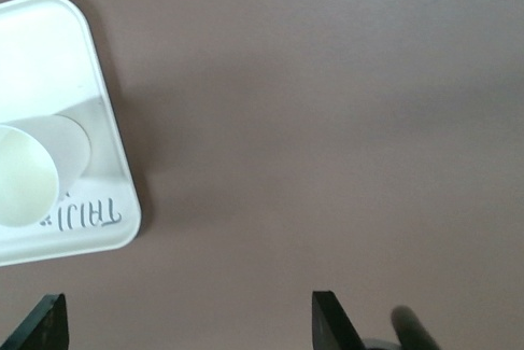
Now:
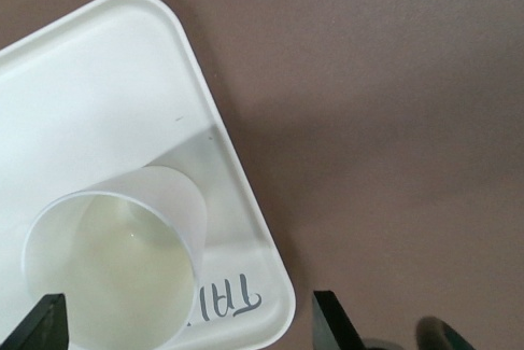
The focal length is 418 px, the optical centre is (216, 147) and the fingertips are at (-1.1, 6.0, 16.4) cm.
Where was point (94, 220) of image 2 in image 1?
[8, 145]
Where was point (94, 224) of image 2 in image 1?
[8, 147]
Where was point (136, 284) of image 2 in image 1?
[31, 192]
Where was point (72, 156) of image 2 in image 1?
[1, 99]
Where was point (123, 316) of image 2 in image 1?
[17, 208]
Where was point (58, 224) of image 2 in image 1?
out of view
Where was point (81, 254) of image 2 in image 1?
out of view
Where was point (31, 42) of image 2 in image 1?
out of view
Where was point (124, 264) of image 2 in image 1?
[27, 179]
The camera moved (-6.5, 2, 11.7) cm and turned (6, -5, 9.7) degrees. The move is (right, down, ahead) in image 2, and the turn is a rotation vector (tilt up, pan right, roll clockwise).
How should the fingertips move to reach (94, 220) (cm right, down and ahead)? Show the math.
Match in image 1: (8, 145)
Lens distortion: small
Without the rotation = (8, 145) rotated by (-6, 5, -9.7) degrees = (56, 219)
Disparity in x = 56 - 94 = -38 px
Pixels from centre = 56 - 216 = -160 px
Depth = (focal length * move right - pixels from centre * move ahead) / disparity = (418 * (-6.5) - (-160) * 11.7) / (-38) = (-2717 - (-1872)) / (-38) = -845 / (-38) = 22.2 cm
Right of the camera = (x - centre x) * depth / focal length = (94 - 216) * 22.2 / 418 = -6.5 cm
Down from the camera = (y - centre y) * depth / focal length = (220 - 147) * 22.2 / 418 = 3.9 cm
Offset = (right, down, depth) - fingertips = (-6.5, 3.9, 22.2) - (-1.1, 6.0, 16.4) = (-5.4, -2.1, 5.8) cm
Between the fingers? no
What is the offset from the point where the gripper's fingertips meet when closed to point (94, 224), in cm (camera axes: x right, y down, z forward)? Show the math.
Match in image 1: (8, 147)
Lens distortion: small
Without the rotation = (8, 147) rotated by (-6, 5, -9.7) degrees = (56, 221)
Disparity in x = 56 - 94 = -38 px
Pixels from centre = 56 - 216 = -160 px
Depth = (focal length * move right - pixels from centre * move ahead) / disparity = (418 * (-6.5) - (-160) * 11.7) / (-38) = (-2717 - (-1872)) / (-38) = -845 / (-38) = 22.2 cm
Right of the camera = (x - centre x) * depth / focal length = (94 - 216) * 22.2 / 418 = -6.5 cm
Down from the camera = (y - centre y) * depth / focal length = (224 - 147) * 22.2 / 418 = 4.1 cm
Offset = (right, down, depth) - fingertips = (-6.5, 4.1, 22.2) - (-1.1, 6.0, 16.4) = (-5.4, -1.9, 5.8) cm
Between the fingers? no
